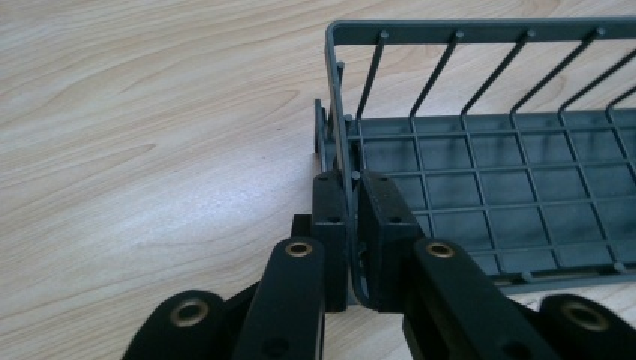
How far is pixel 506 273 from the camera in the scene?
0.166 m

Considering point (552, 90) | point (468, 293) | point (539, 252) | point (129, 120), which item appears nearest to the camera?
point (468, 293)

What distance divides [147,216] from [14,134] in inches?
4.10

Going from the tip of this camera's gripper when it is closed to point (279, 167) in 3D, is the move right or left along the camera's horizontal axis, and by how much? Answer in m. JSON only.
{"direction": "left", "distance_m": 0.034}

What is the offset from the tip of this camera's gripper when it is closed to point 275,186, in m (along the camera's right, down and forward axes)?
(-0.036, -0.004, 0.085)

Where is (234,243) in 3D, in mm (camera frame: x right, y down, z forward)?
(-48, 36, 186)

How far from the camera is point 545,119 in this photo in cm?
20.0

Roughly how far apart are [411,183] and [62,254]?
0.197 m

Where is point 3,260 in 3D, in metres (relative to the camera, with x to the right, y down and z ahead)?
(-0.171, 0.043, 0.176)

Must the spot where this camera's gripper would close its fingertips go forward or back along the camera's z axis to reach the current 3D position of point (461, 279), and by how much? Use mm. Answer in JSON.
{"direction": "back", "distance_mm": 51}

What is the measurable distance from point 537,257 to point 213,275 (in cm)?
17.4

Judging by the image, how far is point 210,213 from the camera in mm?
191

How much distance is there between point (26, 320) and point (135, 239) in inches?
2.49

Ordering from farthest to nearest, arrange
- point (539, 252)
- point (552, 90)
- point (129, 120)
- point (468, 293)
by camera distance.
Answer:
point (552, 90)
point (129, 120)
point (539, 252)
point (468, 293)

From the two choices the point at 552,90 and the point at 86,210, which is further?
the point at 552,90

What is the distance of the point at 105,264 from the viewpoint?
0.585 feet

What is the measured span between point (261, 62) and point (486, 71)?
16.4cm

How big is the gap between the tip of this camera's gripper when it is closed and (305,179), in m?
0.090

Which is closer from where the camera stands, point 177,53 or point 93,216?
point 93,216

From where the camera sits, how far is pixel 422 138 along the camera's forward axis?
18.8cm

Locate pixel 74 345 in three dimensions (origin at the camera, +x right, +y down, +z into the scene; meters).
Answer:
(-0.124, 0.084, 0.164)

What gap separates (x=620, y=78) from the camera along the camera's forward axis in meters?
0.240

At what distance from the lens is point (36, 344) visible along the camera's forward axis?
16.3cm

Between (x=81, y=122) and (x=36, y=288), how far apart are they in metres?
0.101

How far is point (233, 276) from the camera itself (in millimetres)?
180

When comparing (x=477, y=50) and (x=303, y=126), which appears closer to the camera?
(x=303, y=126)

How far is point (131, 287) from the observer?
0.175 metres
